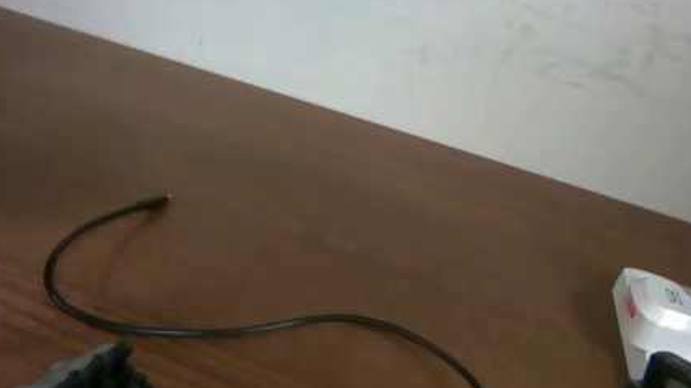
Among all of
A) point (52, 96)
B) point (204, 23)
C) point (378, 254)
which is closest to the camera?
point (378, 254)

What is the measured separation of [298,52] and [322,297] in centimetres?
36.0

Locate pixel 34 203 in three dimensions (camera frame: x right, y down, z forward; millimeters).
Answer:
(-218, 7, 392)

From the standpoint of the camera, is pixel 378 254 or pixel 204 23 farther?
pixel 204 23

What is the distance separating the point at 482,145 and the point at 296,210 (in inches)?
10.77

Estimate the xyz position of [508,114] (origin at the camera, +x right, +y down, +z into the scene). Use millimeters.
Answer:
(188, -92, 592)

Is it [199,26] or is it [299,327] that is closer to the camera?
[299,327]

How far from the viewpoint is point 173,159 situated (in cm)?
47.8

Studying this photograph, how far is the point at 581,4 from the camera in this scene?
1.692 feet

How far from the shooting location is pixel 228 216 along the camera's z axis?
1.387ft

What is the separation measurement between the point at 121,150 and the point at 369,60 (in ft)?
0.933

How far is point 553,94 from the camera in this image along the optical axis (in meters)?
0.566

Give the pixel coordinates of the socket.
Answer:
(672, 315)

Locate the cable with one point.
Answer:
(291, 323)

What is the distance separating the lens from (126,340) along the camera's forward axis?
0.306 metres

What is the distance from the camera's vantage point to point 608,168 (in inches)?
23.08

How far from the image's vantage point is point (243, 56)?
0.652 metres

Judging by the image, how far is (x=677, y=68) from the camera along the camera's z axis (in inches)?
20.33

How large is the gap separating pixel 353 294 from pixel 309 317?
0.042 m

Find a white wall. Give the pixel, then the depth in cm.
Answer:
(527, 20), 53.7 cm
